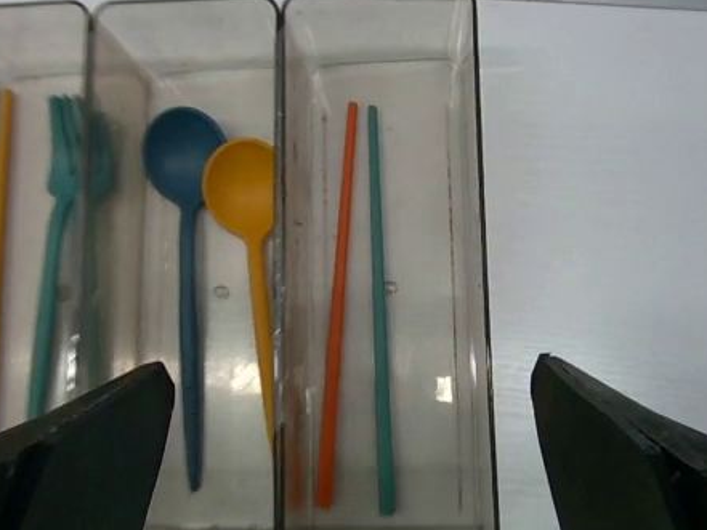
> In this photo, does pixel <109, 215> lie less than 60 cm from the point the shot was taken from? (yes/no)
yes
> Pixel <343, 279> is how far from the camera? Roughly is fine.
~30 cm
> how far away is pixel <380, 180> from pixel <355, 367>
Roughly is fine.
~9 cm
